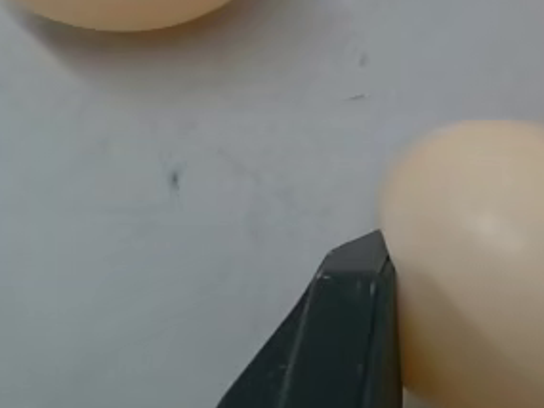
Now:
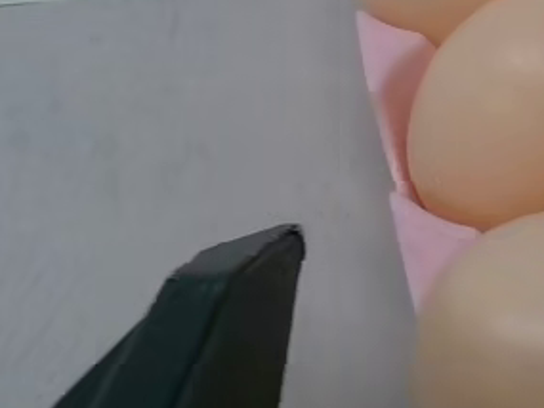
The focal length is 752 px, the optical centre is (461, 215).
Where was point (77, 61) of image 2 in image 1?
out of view
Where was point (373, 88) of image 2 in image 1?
out of view
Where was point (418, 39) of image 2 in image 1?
out of view
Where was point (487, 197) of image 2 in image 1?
out of view
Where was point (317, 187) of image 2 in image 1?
out of view
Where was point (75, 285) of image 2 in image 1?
out of view
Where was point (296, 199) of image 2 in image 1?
out of view
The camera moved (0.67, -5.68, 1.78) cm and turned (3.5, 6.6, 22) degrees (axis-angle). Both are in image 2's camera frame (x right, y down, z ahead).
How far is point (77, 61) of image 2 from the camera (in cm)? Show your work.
In image 1: out of view, so can't triangulate
Estimated depth ~ 16.9 cm
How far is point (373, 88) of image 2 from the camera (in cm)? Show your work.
In image 1: out of view, so can't triangulate
Estimated depth ~ 13.1 cm
